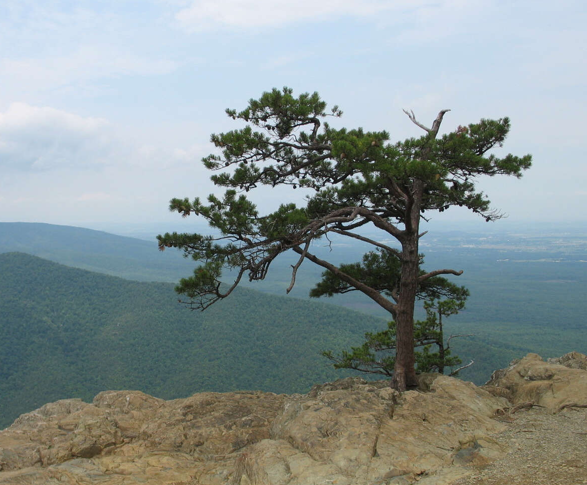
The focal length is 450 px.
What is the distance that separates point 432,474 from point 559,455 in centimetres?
165

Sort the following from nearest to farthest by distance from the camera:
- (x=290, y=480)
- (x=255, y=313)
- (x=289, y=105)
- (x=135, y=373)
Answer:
(x=290, y=480), (x=289, y=105), (x=135, y=373), (x=255, y=313)

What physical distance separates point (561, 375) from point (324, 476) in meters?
5.48

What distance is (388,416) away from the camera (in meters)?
6.79

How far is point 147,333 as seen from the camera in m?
46.3

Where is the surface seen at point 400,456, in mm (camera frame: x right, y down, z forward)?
(1352, 2713, 5661)

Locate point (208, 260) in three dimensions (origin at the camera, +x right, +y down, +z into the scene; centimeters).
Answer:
(-152, 32, 797)

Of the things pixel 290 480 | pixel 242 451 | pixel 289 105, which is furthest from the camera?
pixel 289 105

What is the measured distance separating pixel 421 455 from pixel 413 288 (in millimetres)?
3849

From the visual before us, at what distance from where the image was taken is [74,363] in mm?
41829

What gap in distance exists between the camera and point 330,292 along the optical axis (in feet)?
34.2

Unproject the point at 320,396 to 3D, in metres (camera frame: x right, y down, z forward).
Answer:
(0.46, 2.60, 7.57)

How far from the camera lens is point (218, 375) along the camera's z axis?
3742cm

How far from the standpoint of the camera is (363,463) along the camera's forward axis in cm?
552

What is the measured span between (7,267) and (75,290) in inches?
364

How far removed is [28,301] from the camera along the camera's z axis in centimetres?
5087

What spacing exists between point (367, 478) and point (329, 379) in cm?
3048

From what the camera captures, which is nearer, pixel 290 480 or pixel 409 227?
pixel 290 480

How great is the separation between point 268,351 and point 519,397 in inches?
1411

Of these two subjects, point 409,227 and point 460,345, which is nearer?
point 409,227

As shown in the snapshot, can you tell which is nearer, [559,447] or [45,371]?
[559,447]

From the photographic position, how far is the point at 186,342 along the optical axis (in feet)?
148

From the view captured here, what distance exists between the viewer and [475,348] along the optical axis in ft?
125
